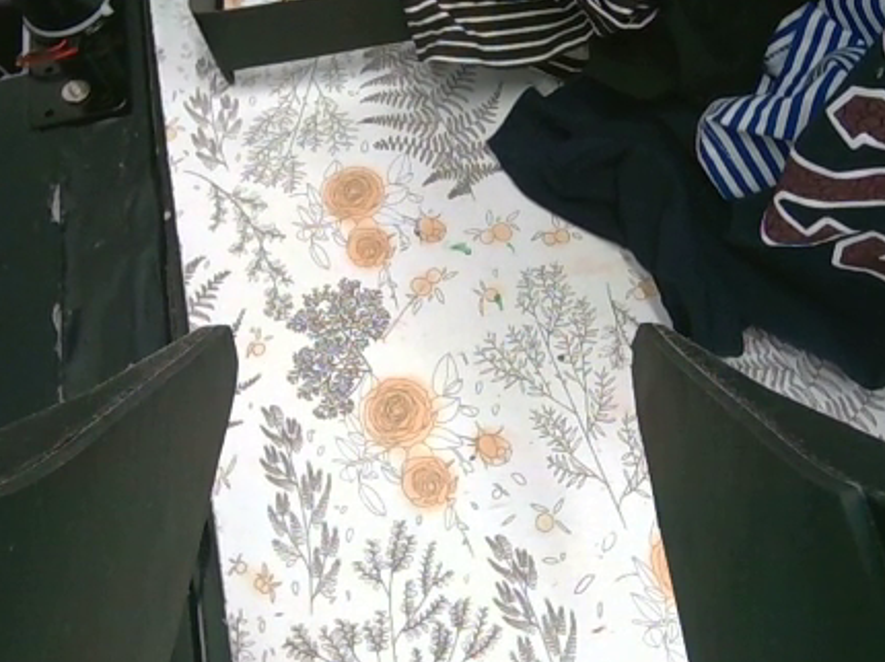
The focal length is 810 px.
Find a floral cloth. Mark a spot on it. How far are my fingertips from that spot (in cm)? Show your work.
Where the fingertips would meet: pixel (431, 345), depth ~ 14.9 cm
Floral cloth: pixel (441, 541), depth ~ 41.6 cm
Ahead = object depth - fingertip depth = 41.6 - 14.9 = 26.7 cm
Right of the fingertips ~ 0.3 cm
Down from the fingertips ~ 13.6 cm
Straight-line distance = sqrt(ahead**2 + right**2 + down**2) = sqrt(26.7**2 + 0.3**2 + 13.6**2) = 30.0 cm
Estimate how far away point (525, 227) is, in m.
0.501
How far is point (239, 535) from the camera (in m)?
0.422
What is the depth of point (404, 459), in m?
0.437
